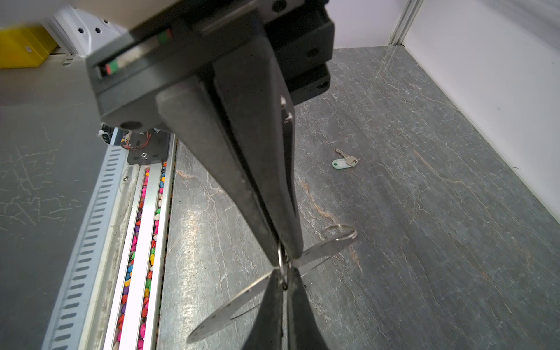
Input: How far from the camera would you say the surface at column 211, row 234 is?
Output: 0.326 m
Input: please estimate depth for the keys at column 348, row 159
Output: 0.414 m
Input: Can you estimate how far the surface at column 292, row 45 is from the keys at column 348, row 159?
Output: 0.355 m
Input: Is the surface at column 204, row 275 further back in the scene than the surface at column 510, row 176?
Output: No
Input: Please compare the surface at column 253, row 150 and the surface at column 474, row 327 and say which is nearer to the camera.
Output: The surface at column 253, row 150
Input: What's the distance from my viewpoint to the surface at column 292, row 45?
Output: 0.086 m
Input: From where this photo was taken, how far away is the surface at column 421, row 202?
Output: 0.375 m
